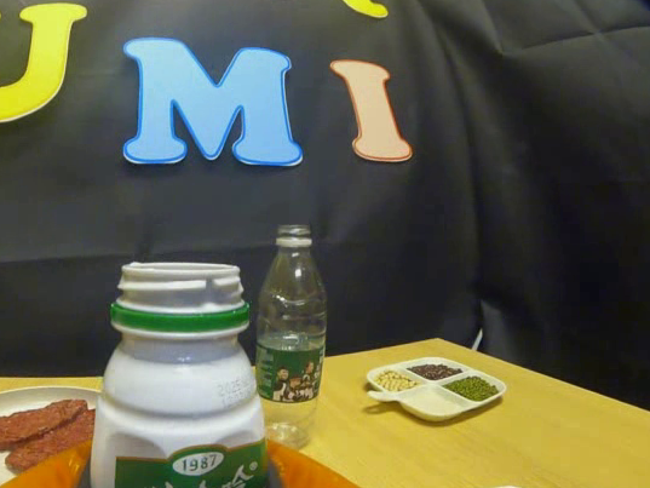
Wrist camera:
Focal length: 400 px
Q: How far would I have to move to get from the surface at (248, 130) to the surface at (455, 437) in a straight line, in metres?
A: That's roughly 0.667 m.
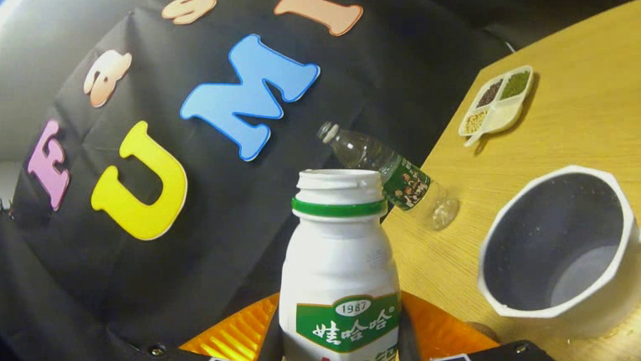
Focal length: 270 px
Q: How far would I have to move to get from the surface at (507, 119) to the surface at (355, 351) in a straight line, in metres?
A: That's roughly 0.456 m.
